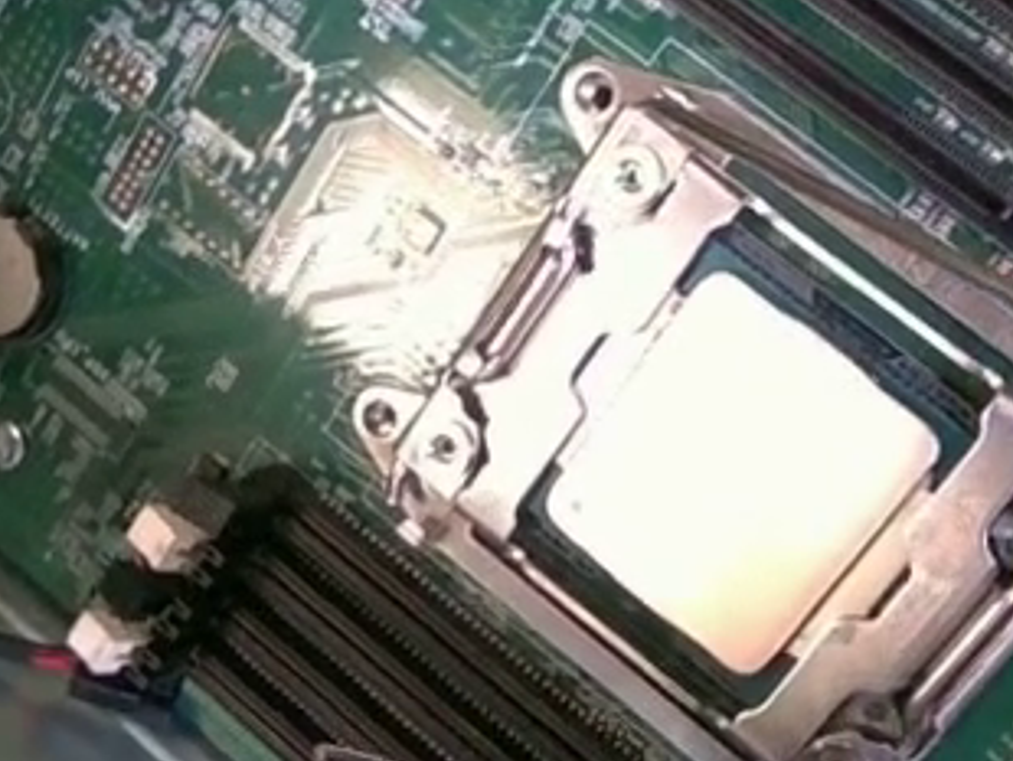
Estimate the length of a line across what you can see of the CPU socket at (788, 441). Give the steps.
Actual size: about 7.1 cm
Endpoints: (605, 687), (916, 271)
Apparent size = sqrt((916 - 605)^2 + (687 - 271)^2) = 519 px
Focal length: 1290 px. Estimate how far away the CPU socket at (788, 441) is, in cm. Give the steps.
Depth = focal length * actual size / apparent size = 1290 * 7.1 / 519 = 17.6 cm
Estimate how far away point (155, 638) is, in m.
0.191
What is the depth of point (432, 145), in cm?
18.1
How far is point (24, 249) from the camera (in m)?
0.197
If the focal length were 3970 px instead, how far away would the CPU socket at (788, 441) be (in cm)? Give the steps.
Depth = focal length * actual size / apparent size = 3970 * 7.1 / 519 = 54.3 cm
